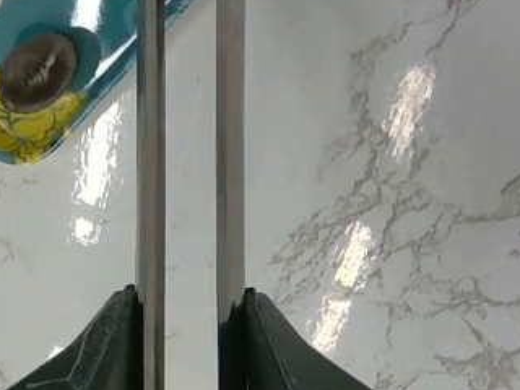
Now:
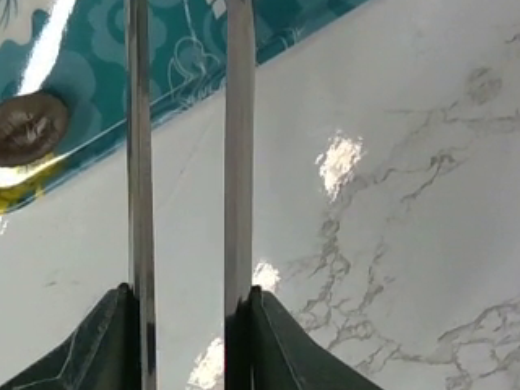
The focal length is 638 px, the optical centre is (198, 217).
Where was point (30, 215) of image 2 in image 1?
[63, 155]
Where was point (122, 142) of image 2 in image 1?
[131, 64]
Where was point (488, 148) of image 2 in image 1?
out of view
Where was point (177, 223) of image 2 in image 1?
[207, 133]
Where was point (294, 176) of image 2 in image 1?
[310, 56]
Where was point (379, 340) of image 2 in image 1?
[438, 207]
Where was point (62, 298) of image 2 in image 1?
[117, 234]
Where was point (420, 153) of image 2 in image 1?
out of view
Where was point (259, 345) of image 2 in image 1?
on the gripper
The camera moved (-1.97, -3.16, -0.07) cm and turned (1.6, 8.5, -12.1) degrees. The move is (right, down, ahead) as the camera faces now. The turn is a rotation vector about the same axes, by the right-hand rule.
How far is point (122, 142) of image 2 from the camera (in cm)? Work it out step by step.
Match in image 1: (131, 64)
Lens distortion: small
Corrected for the turn = (131, 64) rotated by (-1.6, -8.5, 12.1) degrees = (67, 58)
Disparity in y = 58 - 142 = -84 px
Pixels from centre = 58 - 217 = -159 px
Depth = (focal length * move down - pixels from centre * move ahead) / disparity = (638 * (-3.16) - (-159) * (-0.07)) / (-84) = (-2016.08 - 11.13) / (-84) = -2027.21 / (-84) = 24.1 cm
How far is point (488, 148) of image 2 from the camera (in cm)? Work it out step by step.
Match in image 1: out of view, so can't triangulate
Estimated depth ~ 23.5 cm
